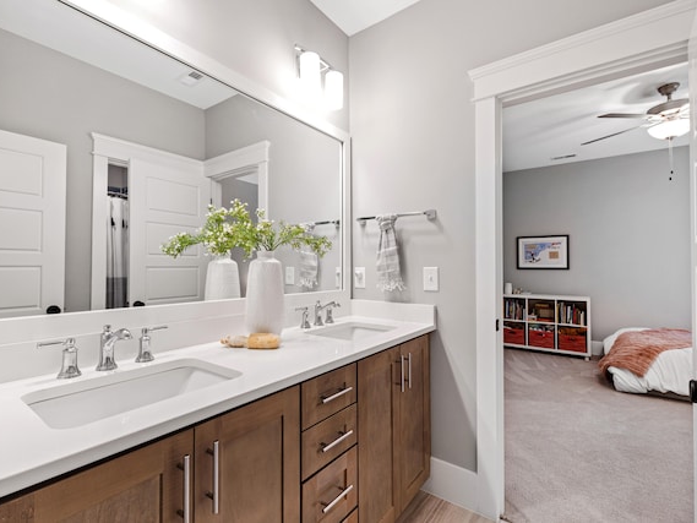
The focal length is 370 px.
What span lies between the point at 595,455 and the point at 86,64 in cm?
328

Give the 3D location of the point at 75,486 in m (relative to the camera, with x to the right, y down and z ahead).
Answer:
(-0.48, 0.39, 0.63)

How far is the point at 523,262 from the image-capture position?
225 inches

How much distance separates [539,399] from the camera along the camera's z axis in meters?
3.34

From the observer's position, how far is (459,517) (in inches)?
70.5

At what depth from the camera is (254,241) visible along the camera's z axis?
158cm

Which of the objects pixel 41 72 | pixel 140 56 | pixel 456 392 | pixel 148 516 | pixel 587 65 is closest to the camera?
pixel 148 516

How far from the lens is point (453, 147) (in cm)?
195

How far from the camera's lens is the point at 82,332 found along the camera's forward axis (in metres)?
1.12

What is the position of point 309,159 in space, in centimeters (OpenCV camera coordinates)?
(-23, -58, 208)

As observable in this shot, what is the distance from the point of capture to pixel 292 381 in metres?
1.07

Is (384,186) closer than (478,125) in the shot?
No

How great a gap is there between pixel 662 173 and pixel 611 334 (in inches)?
84.3

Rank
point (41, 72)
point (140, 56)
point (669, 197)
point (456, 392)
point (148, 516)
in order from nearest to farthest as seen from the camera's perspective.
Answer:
point (148, 516) → point (41, 72) → point (140, 56) → point (456, 392) → point (669, 197)

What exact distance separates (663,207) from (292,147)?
509cm

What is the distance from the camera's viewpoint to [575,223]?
17.4 feet

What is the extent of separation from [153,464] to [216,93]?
4.59ft

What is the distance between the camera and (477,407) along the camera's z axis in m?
1.85

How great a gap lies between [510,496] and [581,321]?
3.80 meters

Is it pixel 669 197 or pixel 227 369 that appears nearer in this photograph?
pixel 227 369

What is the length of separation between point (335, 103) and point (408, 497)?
6.78 ft

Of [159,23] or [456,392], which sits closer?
[159,23]

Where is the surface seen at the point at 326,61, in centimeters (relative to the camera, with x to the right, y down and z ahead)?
(-13, -119, 219)
